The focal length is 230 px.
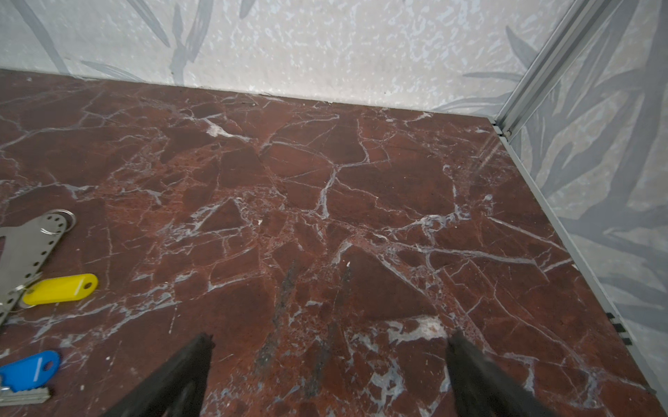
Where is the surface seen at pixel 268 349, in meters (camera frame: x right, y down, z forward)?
(-0.045, 0.103, 0.186)

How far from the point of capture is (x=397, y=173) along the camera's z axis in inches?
12.30

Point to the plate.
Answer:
[25, 249]

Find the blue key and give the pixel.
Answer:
[28,370]

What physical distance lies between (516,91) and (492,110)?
0.041 meters

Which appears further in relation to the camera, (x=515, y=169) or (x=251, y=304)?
(x=515, y=169)

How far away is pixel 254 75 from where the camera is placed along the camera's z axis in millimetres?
414

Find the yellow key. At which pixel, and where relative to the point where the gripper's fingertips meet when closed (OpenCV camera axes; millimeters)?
(61, 289), offset (-219, 11, 102)

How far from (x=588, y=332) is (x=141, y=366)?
1.236ft

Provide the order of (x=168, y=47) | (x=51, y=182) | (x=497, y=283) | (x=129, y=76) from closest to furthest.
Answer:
(x=497, y=283)
(x=51, y=182)
(x=168, y=47)
(x=129, y=76)

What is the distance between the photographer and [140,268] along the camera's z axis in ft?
0.708

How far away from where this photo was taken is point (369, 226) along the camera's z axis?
0.854 feet

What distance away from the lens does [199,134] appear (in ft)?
1.073

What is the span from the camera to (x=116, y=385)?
167 mm

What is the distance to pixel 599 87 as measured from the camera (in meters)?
0.310

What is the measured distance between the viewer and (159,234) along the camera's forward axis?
0.776ft

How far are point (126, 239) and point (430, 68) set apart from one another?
47.5 cm

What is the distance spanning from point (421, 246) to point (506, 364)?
4.33 inches

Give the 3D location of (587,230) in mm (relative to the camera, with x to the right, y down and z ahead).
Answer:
(348, 25, 313)

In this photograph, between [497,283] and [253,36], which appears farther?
[253,36]
